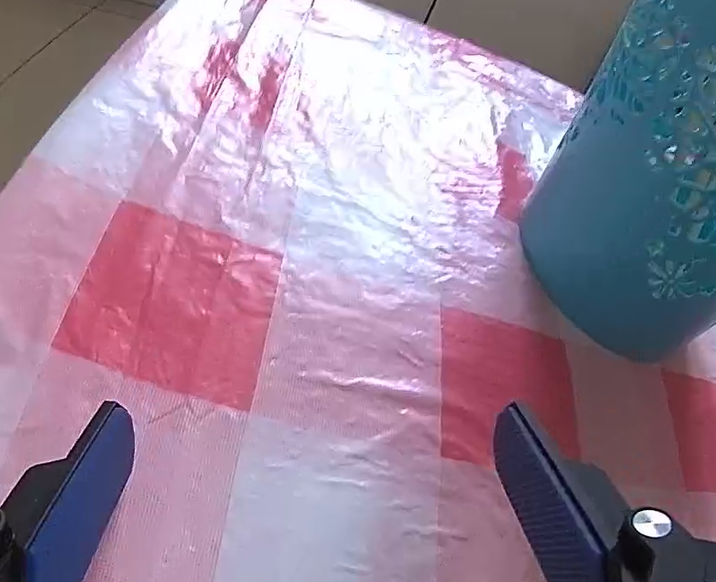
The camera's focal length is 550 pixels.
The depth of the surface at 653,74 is 14.9 centimetres.
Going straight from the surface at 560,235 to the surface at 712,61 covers 9.2 centimetres.
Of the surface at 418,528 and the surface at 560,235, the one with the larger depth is the surface at 560,235.
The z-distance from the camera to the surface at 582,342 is 20.4 centimetres.
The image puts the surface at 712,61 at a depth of 12.7 centimetres.
